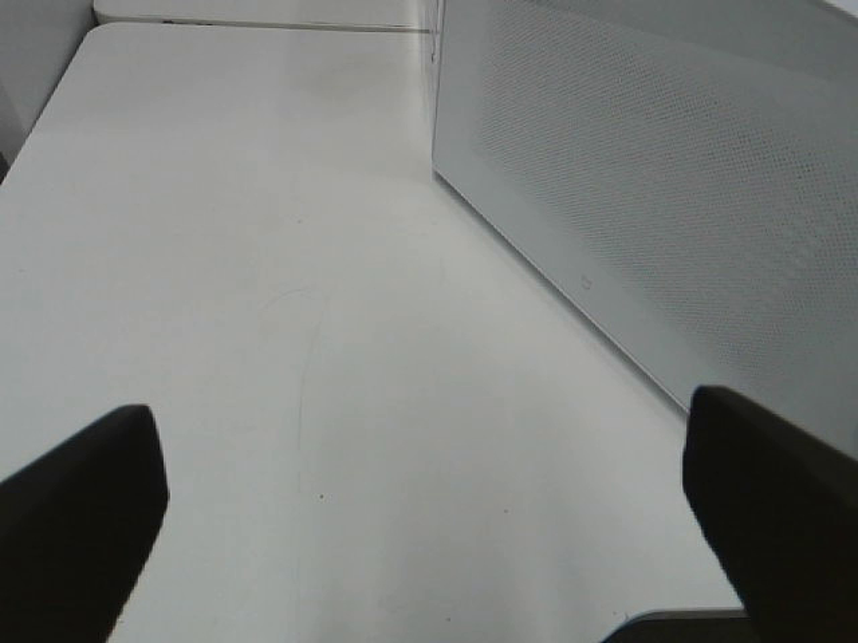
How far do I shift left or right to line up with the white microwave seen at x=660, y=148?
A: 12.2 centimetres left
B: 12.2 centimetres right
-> B
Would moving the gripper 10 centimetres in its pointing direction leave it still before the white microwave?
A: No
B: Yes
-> B
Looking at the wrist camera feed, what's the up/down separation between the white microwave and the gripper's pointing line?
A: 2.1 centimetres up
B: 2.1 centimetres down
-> A
